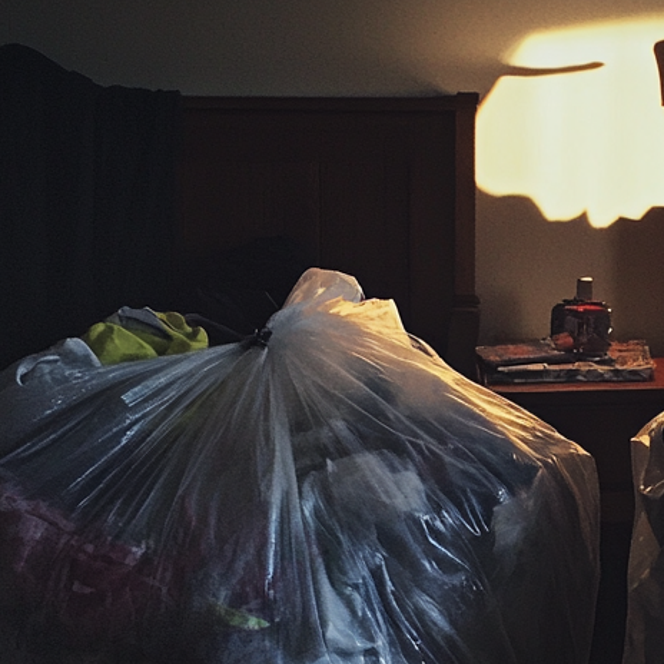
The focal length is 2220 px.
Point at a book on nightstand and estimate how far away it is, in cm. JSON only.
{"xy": [563, 364], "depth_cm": 340.4}
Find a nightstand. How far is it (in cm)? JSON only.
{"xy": [611, 455], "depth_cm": 337.4}
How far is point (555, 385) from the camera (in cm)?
336.9
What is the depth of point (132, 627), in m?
2.42
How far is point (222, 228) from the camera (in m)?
3.56
